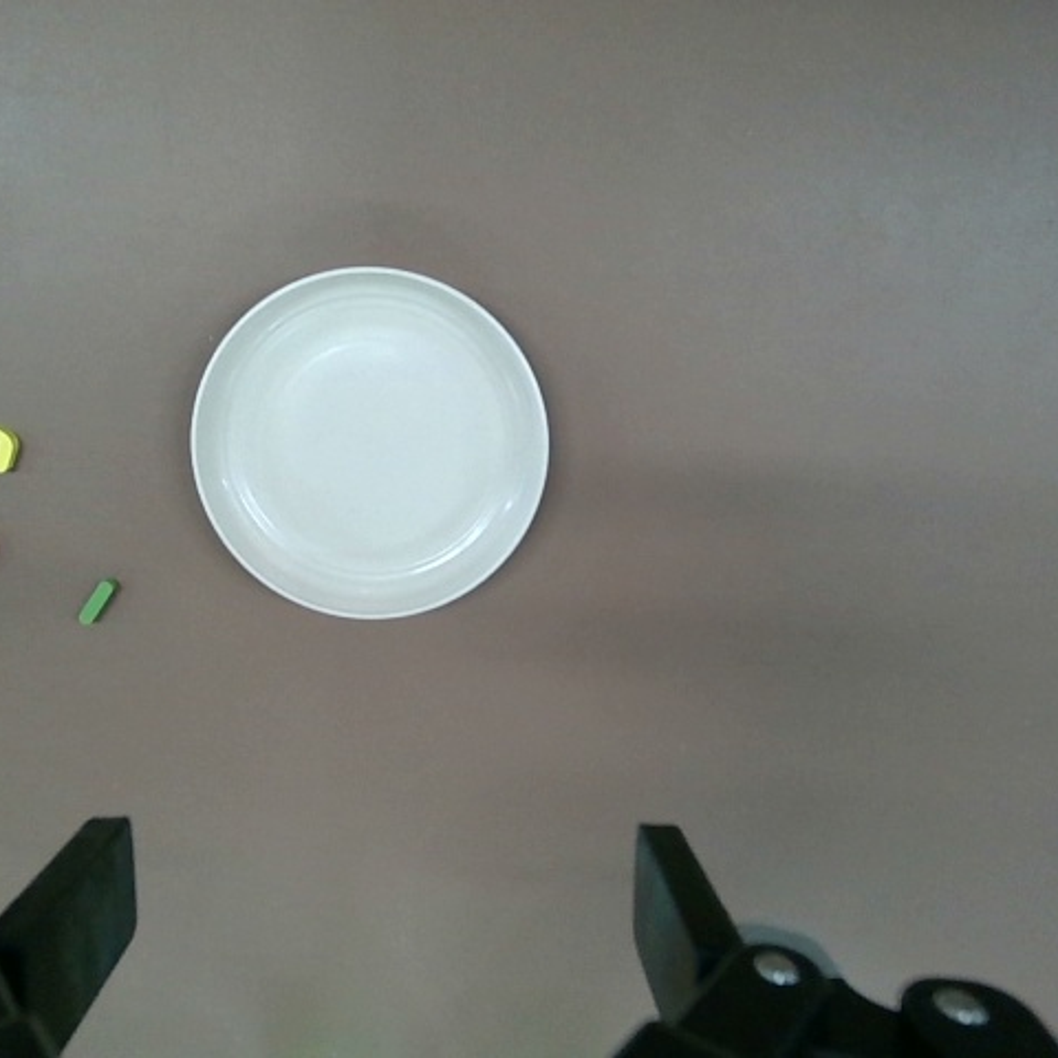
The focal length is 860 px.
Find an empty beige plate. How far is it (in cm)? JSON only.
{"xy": [371, 441], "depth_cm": 49.5}
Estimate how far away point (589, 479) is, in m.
0.508
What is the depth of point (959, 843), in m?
0.582
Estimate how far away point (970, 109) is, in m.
0.458
